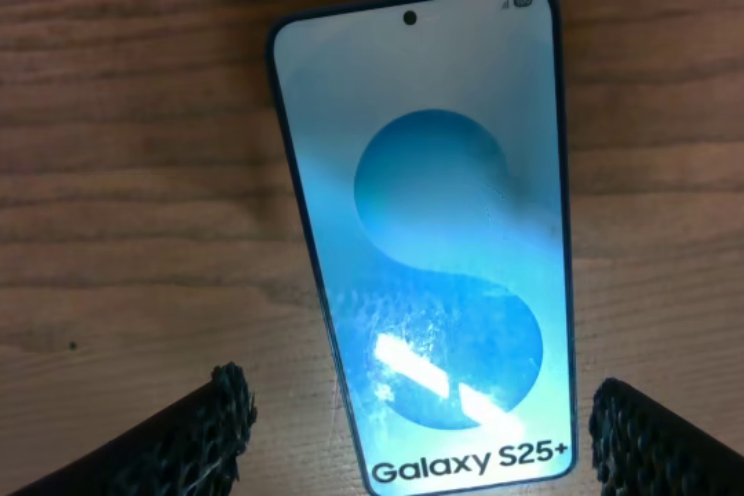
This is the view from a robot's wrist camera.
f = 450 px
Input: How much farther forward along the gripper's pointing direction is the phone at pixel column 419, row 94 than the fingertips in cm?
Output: 5.0 centimetres.
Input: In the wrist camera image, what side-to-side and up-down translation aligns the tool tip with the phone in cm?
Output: 0.1 centimetres right / 5.7 centimetres up.
